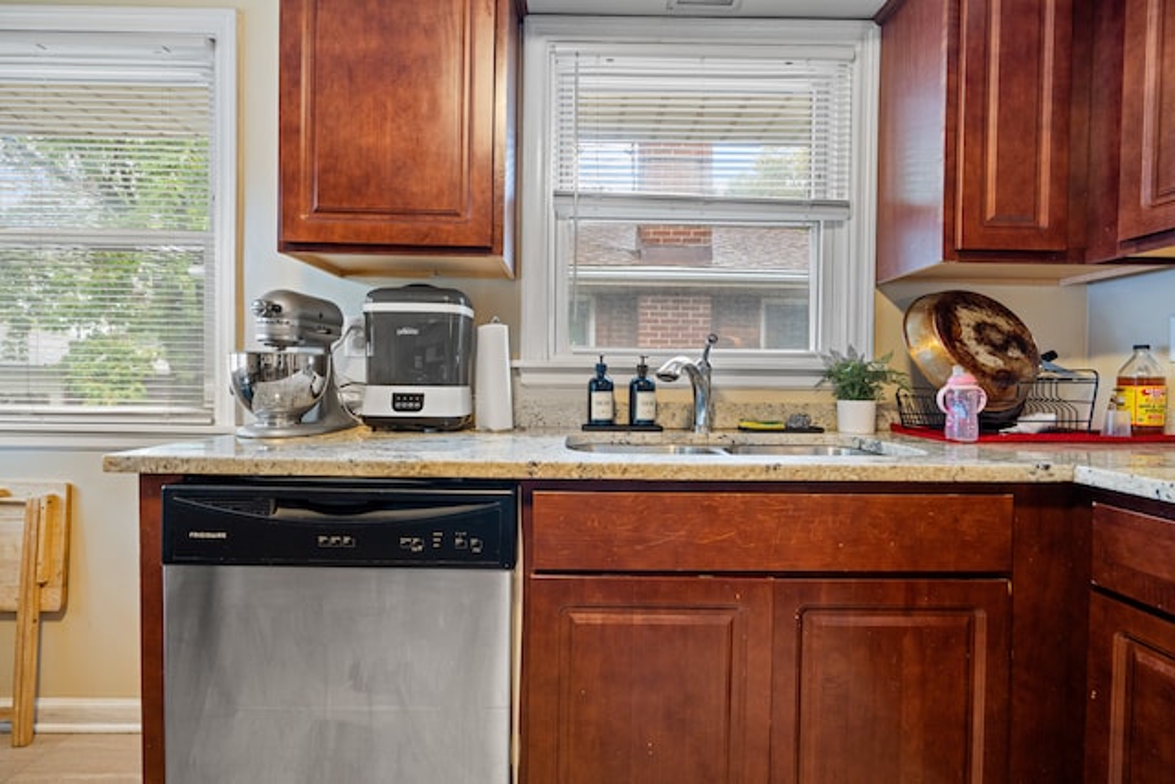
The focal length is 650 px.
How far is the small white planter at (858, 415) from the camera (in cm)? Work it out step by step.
Opposite edges: (836, 417), (876, 417)
Physical size ≈ 11.6 cm
Size in the image = 876 − 836 = 40 px
Depth = focal length × physical size ÷ size in the image = 650 × 11.6 ÷ 40 = 188.5 cm
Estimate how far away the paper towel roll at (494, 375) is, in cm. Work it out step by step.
Opposite edges: (494, 317), (494, 432)
Physical size ≈ 32.4 cm
Size in the image = 432 − 317 = 115 px
Depth = focal length × physical size ÷ size in the image = 650 × 32.4 ÷ 115 = 183.1 cm
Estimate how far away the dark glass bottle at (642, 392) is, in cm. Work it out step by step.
Opposite edges: (642, 356), (642, 427)
Physical size ≈ 20.4 cm
Size in the image = 427 − 356 = 71 px
Depth = focal length × physical size ÷ size in the image = 650 × 20.4 ÷ 71 = 186.8 cm
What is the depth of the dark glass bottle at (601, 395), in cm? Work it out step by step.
Opposite edges: (602, 356), (601, 426)
Physical size ≈ 20.0 cm
Size in the image = √((602 − 601)² + (426 − 356)²) = 70 px
Depth = focal length × physical size ÷ size in the image = 650 × 20.0 ÷ 70 = 185.7 cm
